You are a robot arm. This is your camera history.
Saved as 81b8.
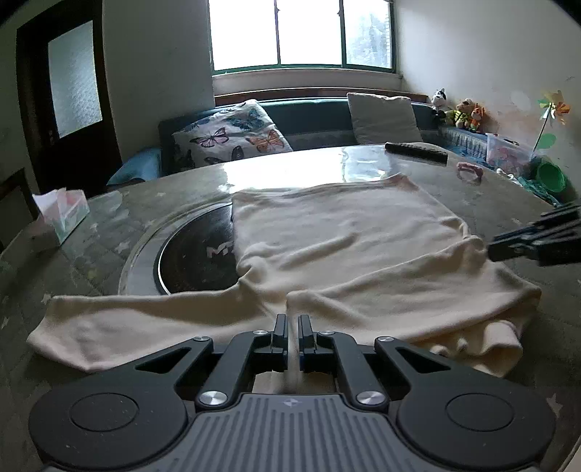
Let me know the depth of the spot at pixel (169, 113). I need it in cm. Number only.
157.6
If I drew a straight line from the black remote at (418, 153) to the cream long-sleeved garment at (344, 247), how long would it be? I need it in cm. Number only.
45.6
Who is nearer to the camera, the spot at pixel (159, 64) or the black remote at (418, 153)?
black remote at (418, 153)
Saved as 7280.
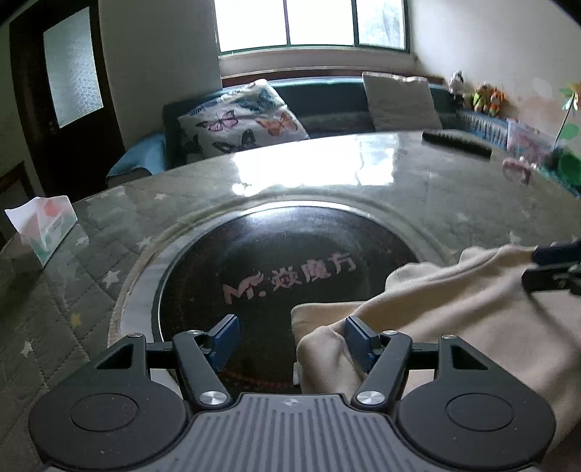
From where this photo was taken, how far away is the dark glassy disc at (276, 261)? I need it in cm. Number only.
23.3
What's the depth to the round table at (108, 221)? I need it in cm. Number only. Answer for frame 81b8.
36.8
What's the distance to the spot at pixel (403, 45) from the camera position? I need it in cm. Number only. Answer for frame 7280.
212.4
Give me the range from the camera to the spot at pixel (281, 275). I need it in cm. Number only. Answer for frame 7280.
22.1
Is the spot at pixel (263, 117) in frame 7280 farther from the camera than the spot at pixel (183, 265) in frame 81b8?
yes
